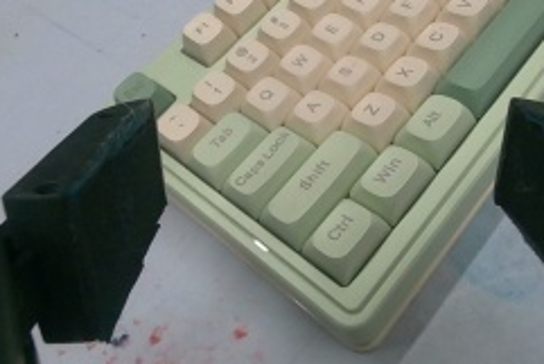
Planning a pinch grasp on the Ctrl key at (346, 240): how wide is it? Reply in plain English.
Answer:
About 22 millimetres across.
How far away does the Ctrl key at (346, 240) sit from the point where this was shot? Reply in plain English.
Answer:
About 142 millimetres from the camera.
